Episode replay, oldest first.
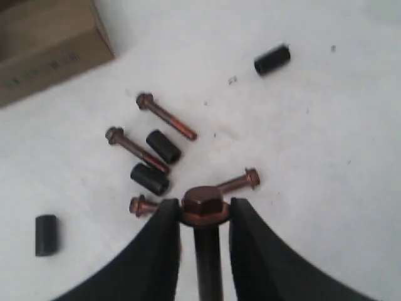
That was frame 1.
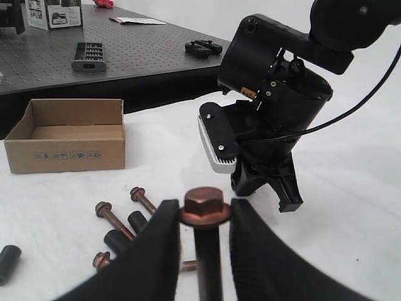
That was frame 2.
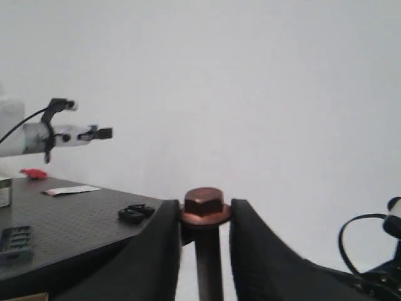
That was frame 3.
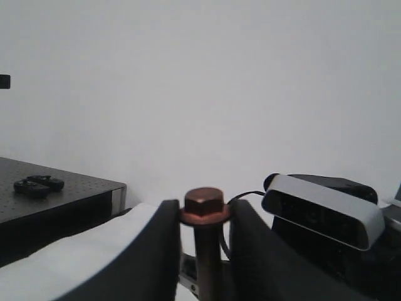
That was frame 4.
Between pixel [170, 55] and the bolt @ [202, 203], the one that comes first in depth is the bolt @ [202, 203].
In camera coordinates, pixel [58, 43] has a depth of 98 cm.
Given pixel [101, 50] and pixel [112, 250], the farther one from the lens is pixel [101, 50].
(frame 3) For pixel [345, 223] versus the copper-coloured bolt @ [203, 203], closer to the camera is the copper-coloured bolt @ [203, 203].
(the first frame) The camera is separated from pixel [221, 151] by 30 cm.
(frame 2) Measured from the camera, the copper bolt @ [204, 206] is 11 cm away.
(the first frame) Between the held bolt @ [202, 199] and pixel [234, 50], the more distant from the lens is pixel [234, 50].
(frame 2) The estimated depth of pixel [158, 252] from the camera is 8 cm.
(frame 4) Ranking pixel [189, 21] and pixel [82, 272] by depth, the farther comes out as pixel [189, 21].
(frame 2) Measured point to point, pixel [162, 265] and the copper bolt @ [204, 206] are 3 cm apart.
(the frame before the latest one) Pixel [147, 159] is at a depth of 123 cm.
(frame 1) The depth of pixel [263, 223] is 10 cm.
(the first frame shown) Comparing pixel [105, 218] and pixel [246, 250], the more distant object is pixel [105, 218].
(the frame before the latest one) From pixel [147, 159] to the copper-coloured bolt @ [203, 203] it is 114 cm.
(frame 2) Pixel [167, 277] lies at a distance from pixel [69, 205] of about 33 cm.
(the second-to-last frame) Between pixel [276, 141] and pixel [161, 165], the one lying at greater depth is pixel [161, 165].
